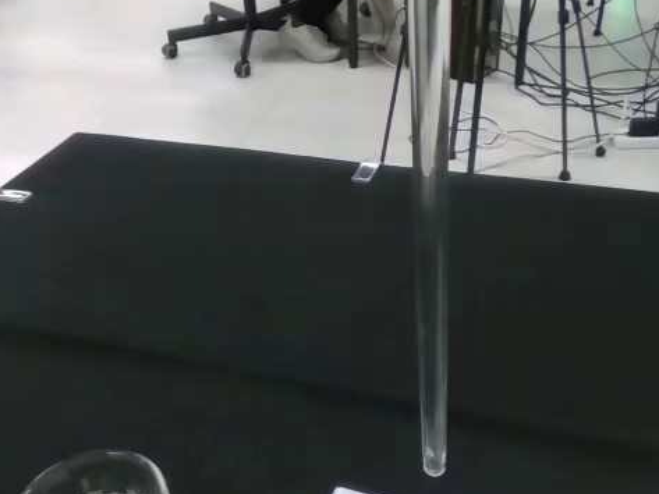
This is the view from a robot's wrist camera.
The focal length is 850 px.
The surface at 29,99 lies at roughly 10 feet from the camera.
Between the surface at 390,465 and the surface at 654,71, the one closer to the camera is the surface at 390,465.
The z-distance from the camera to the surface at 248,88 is 10 feet.
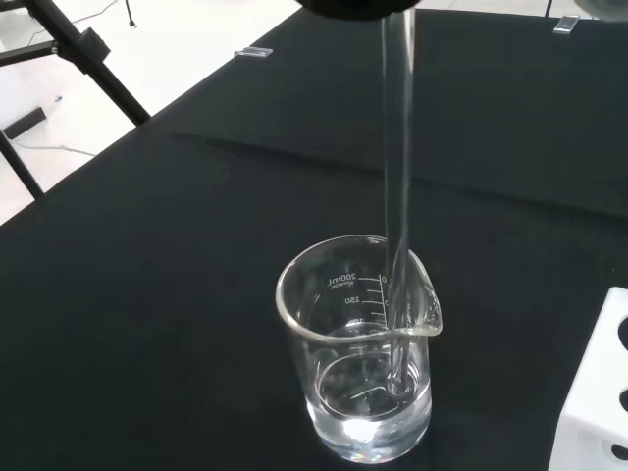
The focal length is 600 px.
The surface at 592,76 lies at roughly 2 feet from the camera.
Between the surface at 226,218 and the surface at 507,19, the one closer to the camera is the surface at 226,218.
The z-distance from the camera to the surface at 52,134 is 7 feet.
